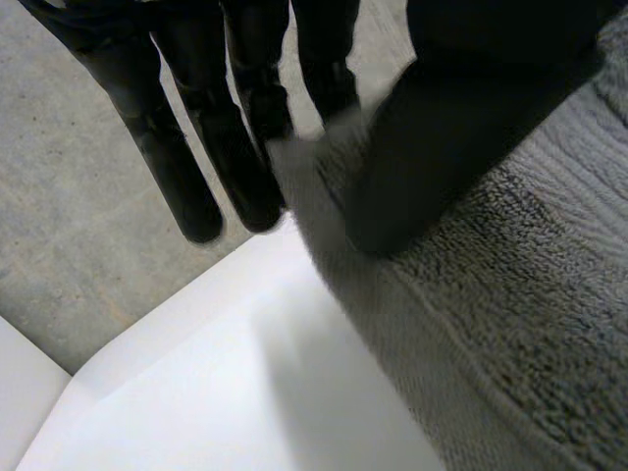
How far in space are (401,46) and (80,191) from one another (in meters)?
0.42

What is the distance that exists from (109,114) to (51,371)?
299 millimetres

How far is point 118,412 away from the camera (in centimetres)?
29.3

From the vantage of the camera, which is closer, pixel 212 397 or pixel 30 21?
pixel 212 397

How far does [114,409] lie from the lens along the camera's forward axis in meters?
0.30

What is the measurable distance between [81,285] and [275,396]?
365 mm

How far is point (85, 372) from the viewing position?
1.396 ft

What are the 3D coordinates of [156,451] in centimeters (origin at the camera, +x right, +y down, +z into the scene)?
(-9.1, 12.2, 21.8)

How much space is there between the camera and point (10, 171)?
40.9 centimetres

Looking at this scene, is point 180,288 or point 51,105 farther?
point 180,288

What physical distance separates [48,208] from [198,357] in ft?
0.92

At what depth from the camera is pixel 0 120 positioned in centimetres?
39.7

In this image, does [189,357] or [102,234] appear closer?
[189,357]

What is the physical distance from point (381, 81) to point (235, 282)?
30.7 centimetres

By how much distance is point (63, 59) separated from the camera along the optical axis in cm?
39.7

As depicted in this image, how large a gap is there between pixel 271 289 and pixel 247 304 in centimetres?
2.4

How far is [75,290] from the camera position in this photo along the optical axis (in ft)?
1.49

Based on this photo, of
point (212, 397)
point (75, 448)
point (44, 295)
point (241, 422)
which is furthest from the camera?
point (44, 295)

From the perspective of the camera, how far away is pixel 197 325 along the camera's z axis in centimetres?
34.6

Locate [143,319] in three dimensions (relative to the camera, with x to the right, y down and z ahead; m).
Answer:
(-0.208, 0.098, 0.466)

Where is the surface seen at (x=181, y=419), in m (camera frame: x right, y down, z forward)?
(-0.081, 0.109, 0.231)

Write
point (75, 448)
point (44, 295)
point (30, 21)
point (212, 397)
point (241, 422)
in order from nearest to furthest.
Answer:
point (241, 422) < point (212, 397) < point (75, 448) < point (30, 21) < point (44, 295)

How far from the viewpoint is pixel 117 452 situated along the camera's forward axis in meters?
0.24
